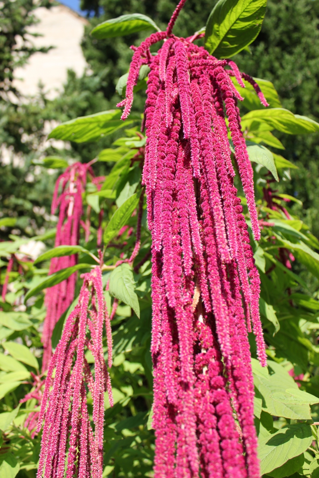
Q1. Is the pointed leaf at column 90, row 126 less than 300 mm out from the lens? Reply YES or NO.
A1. NO.

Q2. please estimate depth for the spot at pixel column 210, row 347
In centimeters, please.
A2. 42 cm.

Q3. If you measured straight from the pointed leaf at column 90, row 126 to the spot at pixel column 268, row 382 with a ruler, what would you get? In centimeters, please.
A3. 45 cm.

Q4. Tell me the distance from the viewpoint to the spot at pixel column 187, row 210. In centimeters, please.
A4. 43 cm.

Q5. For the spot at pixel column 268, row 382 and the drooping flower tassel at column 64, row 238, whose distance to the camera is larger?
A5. The drooping flower tassel at column 64, row 238.

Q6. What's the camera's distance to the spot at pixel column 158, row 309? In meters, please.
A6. 0.42 m.

